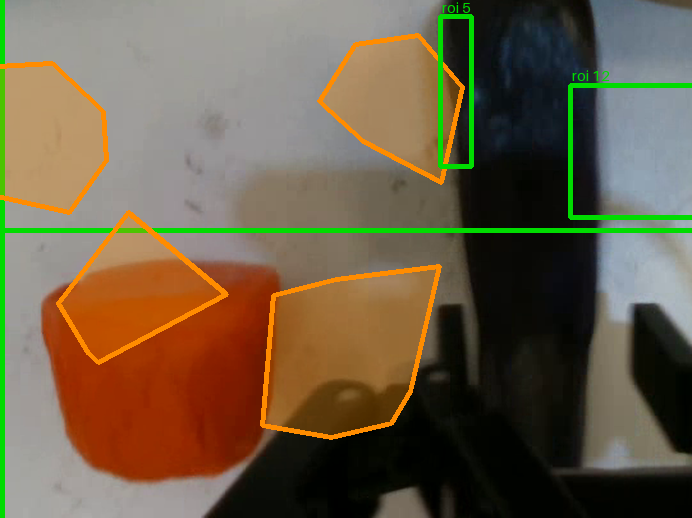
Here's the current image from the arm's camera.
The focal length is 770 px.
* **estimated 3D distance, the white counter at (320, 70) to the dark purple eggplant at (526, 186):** 3.1 in
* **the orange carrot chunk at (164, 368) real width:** 2.2 in
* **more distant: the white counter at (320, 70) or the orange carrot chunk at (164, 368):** the white counter
